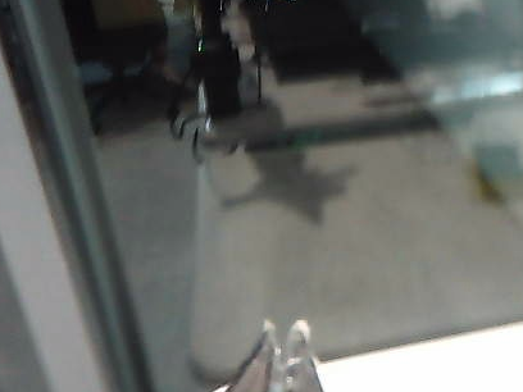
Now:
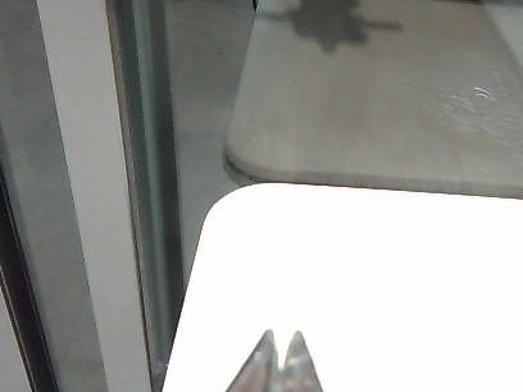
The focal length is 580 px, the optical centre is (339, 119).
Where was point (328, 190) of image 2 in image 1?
hidden
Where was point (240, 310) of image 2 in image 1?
out of view
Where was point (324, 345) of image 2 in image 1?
out of view
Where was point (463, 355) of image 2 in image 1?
out of view
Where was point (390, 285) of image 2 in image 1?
out of view
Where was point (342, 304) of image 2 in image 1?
out of view
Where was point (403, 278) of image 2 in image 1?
out of view
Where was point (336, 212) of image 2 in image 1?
out of view
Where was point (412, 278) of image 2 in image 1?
out of view
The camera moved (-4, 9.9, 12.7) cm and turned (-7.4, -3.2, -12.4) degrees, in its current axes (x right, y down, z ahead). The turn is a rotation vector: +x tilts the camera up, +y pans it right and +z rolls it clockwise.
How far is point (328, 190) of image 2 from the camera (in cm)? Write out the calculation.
In image 1: hidden, so can't triangulate
Depth ≈ 44.6 cm
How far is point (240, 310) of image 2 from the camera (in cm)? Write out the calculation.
In image 1: out of view, so can't triangulate
Depth ≈ 34.3 cm
